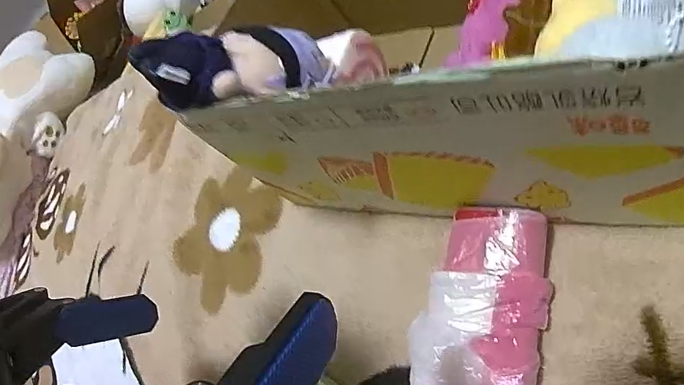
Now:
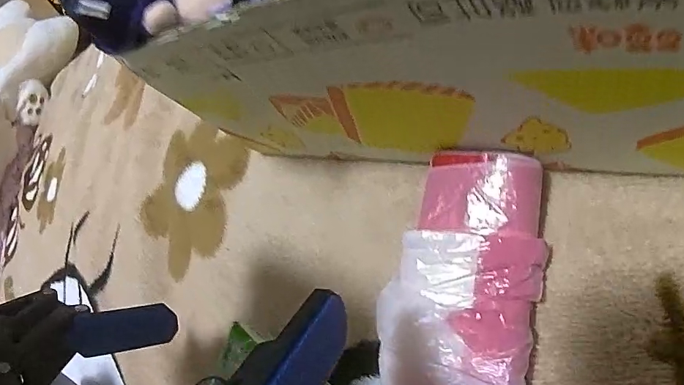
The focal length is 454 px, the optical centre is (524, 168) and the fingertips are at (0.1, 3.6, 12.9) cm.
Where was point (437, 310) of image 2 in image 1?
[462, 336]
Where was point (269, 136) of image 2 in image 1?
[307, 189]
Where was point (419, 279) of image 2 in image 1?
[446, 310]
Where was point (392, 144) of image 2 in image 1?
[421, 201]
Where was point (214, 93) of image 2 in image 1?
[266, 151]
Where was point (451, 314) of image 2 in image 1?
[474, 339]
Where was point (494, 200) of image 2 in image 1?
[508, 247]
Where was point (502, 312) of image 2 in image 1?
[515, 337]
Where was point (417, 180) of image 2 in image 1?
[441, 231]
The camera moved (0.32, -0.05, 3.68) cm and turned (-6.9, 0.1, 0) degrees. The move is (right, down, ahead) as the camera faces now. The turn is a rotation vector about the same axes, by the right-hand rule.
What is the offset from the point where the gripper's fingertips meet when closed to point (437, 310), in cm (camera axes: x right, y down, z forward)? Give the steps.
Match in image 1: (462, 336)
Lens distortion: too large to triangulate
Depth ≈ 14.3 cm
Right of the camera ≈ -2.9 cm
Down from the camera ≈ 4.7 cm
From the fingertips = (right, down, depth) − fingertips = (-2.9, 4.7, 14.3) − (0.1, 3.6, 12.9) = (-3.0, 1.1, 1.4) cm
Would the fingertips close on that exact spot? maybe
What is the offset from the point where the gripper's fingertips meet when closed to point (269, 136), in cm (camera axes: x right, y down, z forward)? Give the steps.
Match in image 1: (307, 189)
Lens distortion: too large to triangulate
Depth ≈ 19.3 cm
Right of the camera ≈ -12.2 cm
Down from the camera ≈ -1.5 cm
From the fingertips = (right, down, depth) − fingertips = (-12.2, -1.5, 19.3) − (0.1, 3.6, 12.9) = (-12.3, -5.1, 6.4) cm
Would the fingertips close on that exact spot? no
